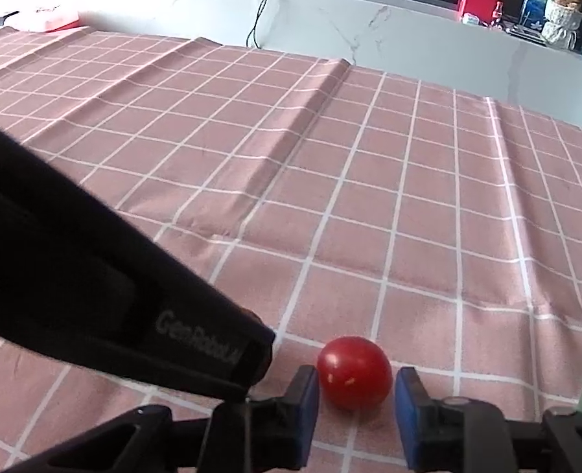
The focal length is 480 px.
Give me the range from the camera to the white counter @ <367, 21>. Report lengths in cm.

Approximately 150.2 cm

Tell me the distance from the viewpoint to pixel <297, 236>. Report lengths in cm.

Approximately 25.7 cm

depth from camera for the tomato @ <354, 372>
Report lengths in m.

Approximately 0.167 m

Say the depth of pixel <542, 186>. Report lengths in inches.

Approximately 13.3 in

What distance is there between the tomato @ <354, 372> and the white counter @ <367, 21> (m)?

Approximately 1.557 m

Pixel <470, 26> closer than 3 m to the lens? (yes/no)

Yes

